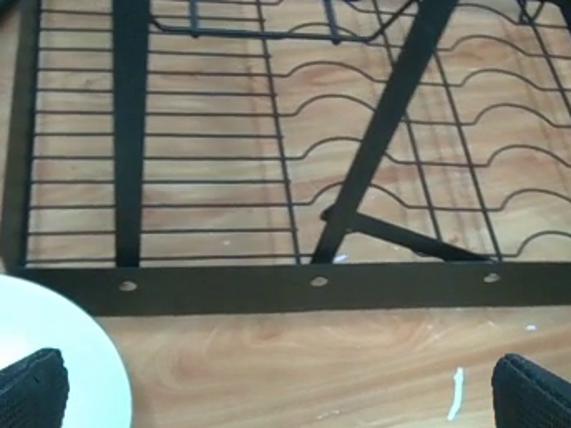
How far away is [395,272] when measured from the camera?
37.1 centimetres

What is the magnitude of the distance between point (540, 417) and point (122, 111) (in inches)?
7.14

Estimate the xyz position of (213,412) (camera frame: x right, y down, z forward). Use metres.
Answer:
(-0.038, 0.105, 0.373)

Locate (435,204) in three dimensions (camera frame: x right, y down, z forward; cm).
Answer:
(10.0, -0.5, 48.0)

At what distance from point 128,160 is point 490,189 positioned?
300mm

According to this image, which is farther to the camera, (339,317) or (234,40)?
(234,40)

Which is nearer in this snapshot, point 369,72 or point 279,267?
point 279,267

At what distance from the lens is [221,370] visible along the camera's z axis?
387mm

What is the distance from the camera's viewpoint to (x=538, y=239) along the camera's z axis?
0.478 meters

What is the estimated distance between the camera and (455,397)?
1.323 feet

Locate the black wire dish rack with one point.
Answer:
(307, 277)

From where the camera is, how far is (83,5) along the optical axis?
52.6 cm

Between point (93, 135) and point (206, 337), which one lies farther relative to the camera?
point (93, 135)

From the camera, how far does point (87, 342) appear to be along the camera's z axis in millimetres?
305

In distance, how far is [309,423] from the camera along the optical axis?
379 millimetres

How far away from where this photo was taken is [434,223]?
0.457 meters

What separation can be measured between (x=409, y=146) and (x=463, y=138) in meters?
0.041

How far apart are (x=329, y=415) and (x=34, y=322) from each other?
0.543 ft
